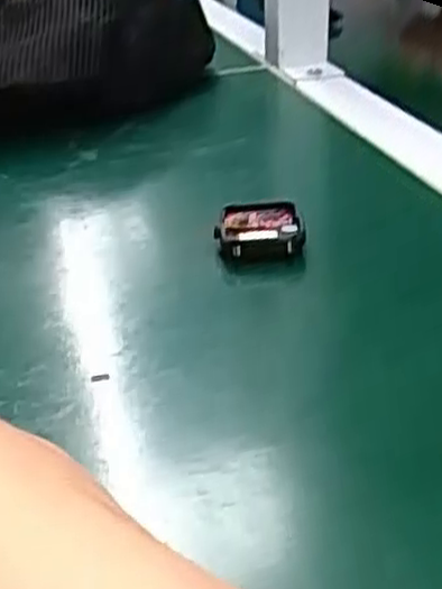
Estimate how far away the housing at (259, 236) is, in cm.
37.1
